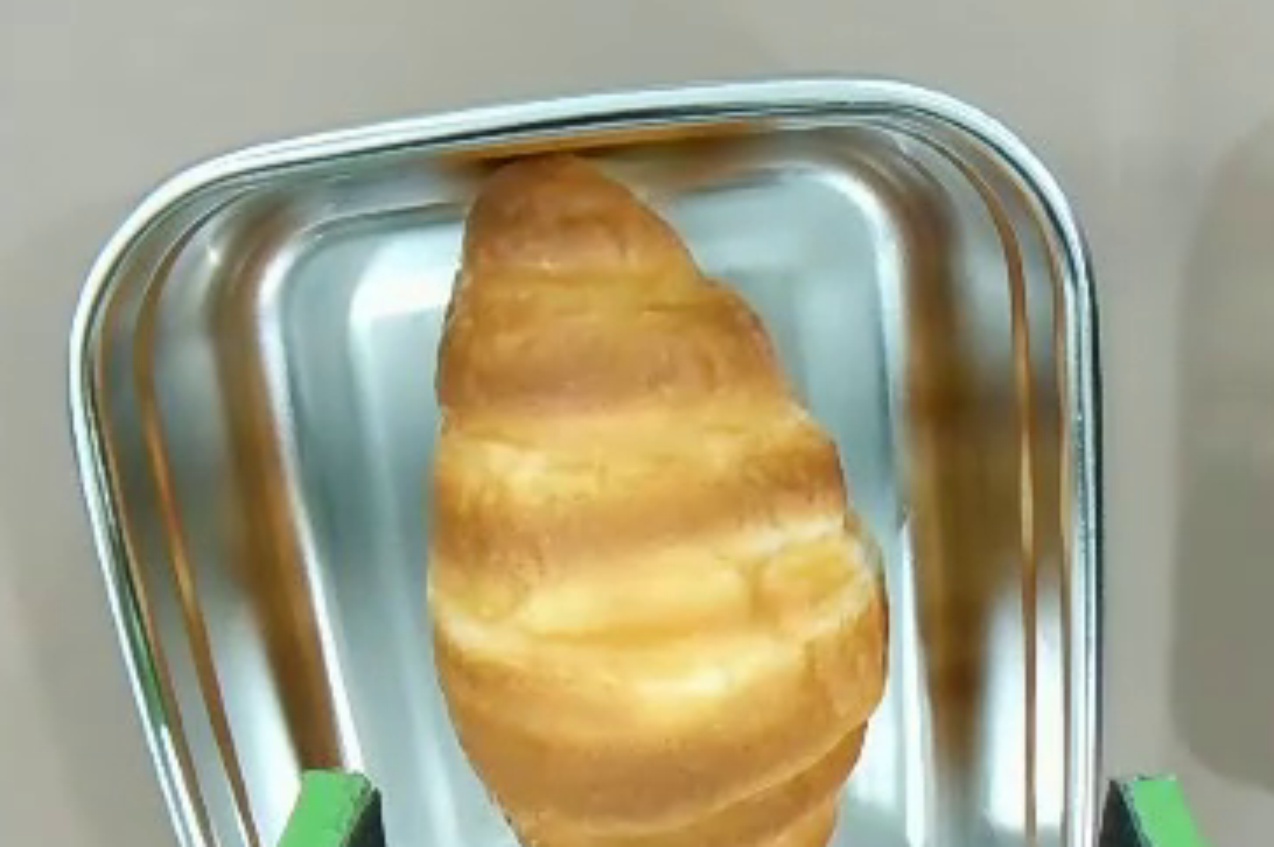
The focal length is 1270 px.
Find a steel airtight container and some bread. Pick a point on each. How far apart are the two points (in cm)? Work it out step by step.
Steel airtight container: pixel (152, 456), depth: about 15.5 cm
Bread: pixel (656, 593), depth: about 16.7 cm
Gap across the image: about 6.9 cm
Depth gap = 16.7 - 15.5 = 1.2 cm
Distance = sqrt(gap across the image^2 + depth gap^2) = sqrt(6.9^2 + 1.2^2) = 7.0 cm
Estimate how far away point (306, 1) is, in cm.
18.4
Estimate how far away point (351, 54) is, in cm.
18.7
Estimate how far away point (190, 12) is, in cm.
18.2
